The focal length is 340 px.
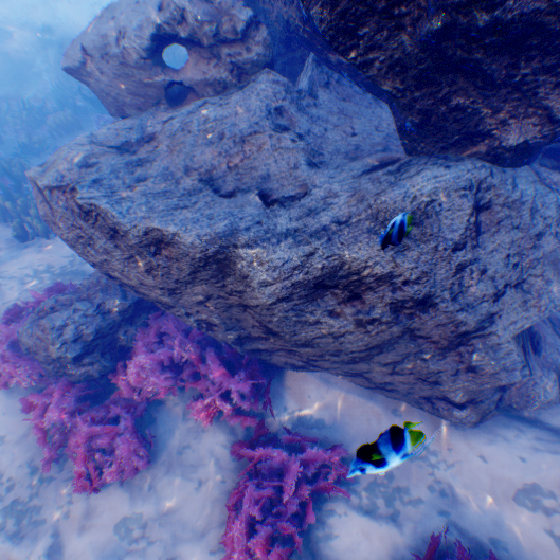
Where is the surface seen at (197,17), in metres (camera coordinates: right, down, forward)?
(-1.14, -3.67, 4.62)

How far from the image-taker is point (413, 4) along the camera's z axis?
2592 mm

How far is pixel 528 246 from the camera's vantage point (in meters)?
4.30

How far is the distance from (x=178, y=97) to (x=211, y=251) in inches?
149

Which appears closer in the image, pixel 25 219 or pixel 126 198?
pixel 126 198

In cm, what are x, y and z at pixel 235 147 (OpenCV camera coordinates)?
(-60, -182, 458)

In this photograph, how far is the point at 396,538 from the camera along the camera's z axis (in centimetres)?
447

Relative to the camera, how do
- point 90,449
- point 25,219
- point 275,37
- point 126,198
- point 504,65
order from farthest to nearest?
point 25,219 → point 275,37 → point 90,449 → point 126,198 → point 504,65

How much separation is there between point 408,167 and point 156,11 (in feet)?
14.8

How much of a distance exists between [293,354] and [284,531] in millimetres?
2245

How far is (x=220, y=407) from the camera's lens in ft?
17.7

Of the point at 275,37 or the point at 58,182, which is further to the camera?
the point at 275,37

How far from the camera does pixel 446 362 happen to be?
461cm

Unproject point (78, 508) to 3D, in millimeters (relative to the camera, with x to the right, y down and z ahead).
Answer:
(-2928, 3330, 5261)

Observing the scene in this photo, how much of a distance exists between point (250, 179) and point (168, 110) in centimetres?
265

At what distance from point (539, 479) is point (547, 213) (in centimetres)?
350

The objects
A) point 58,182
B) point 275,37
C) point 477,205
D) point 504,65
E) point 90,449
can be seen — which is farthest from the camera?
point 275,37

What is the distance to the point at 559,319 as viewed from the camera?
6.11 meters

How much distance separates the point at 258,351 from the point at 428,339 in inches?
104

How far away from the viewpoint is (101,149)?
5055 mm

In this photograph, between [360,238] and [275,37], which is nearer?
[360,238]

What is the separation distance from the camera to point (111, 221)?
430cm

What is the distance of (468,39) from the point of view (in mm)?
2633
